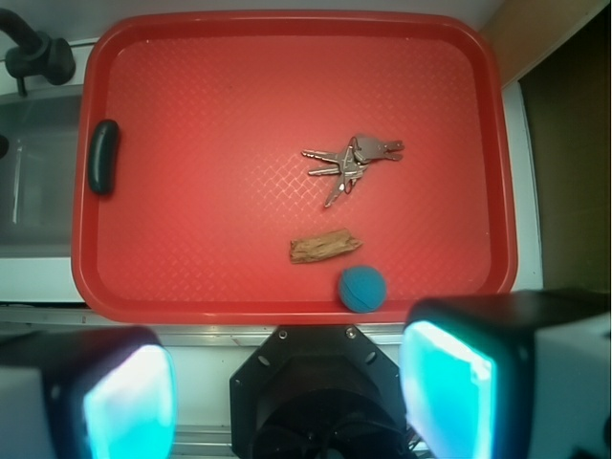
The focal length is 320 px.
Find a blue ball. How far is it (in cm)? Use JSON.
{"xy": [363, 289], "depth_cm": 26.1}
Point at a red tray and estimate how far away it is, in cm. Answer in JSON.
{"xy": [190, 58], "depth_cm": 30.7}
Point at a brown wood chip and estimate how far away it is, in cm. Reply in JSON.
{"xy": [325, 247], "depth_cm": 28.8}
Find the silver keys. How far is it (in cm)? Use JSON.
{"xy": [350, 160], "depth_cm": 29.9}
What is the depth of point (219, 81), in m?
0.31
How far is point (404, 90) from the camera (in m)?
0.31
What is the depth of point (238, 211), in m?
0.29
